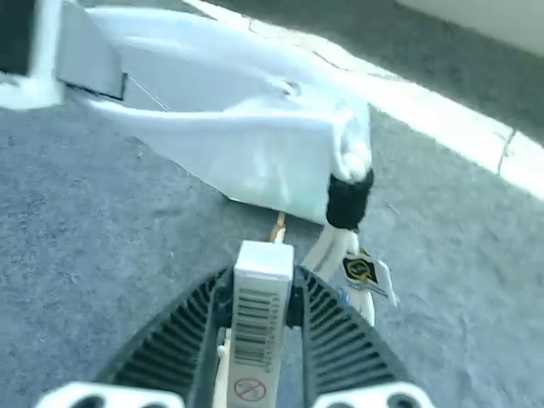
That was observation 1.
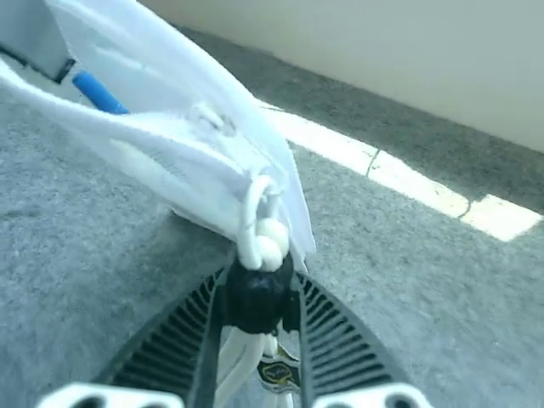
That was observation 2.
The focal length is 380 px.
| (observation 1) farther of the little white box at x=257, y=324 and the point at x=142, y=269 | the point at x=142, y=269 |
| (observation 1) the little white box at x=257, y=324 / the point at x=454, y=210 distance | 254 millimeters |
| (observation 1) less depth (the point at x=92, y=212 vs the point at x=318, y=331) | the point at x=318, y=331 |
